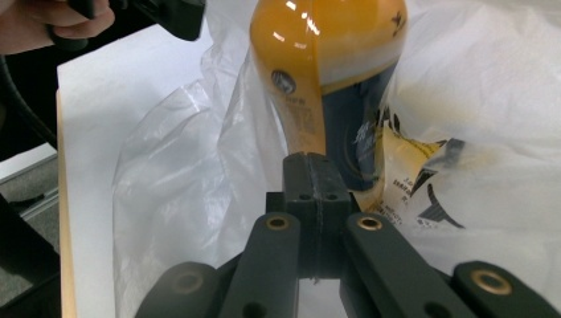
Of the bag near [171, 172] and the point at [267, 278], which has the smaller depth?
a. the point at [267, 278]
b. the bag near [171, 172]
a. the point at [267, 278]
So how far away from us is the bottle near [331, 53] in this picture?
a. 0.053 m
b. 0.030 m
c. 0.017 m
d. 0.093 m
d. 0.093 m
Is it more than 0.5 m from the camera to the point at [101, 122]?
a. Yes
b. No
b. No
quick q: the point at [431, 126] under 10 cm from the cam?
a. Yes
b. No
b. No
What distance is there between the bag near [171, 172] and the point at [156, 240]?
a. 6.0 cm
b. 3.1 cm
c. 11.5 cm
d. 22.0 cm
a. 6.0 cm
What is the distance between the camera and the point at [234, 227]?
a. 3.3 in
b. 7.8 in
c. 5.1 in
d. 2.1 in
b. 7.8 in
